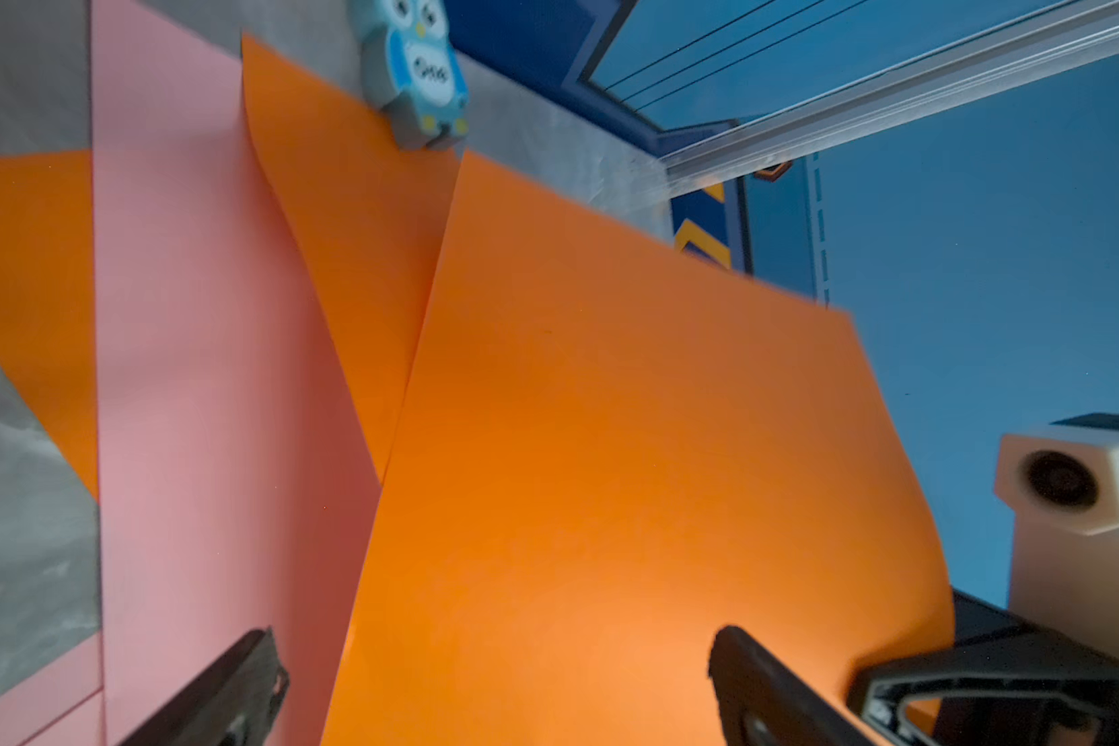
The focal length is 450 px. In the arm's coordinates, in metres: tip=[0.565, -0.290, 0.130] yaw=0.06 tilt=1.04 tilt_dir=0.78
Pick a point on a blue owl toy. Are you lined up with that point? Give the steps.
Blue owl toy: at (420, 70)
Where the gripper would land if lowered straight down: (349, 604)
Offset right in the image ≈ 0.049 m
Offset up in the image ≈ 0.210 m
Image right, in the arm's axes = (cos(yaw), sin(yaw)) = (cos(0.06), sin(0.06)) = (0.998, 0.060)
Image up, in the arm's axes = (-sin(yaw), cos(yaw)) = (-0.060, 0.998)
Move = offset right × image right + offset up × image up = 0.049 × (0.998, 0.060) + 0.210 × (-0.060, 0.998) = (0.036, 0.213) m
Target = tip + move = (0.565, -0.290) + (0.036, 0.213) = (0.601, -0.077) m
Distance to move = √(0.036² + 0.213²) = 0.216 m
Lined up (within 0.02 m)? 0.216 ≥ 0.02, so no
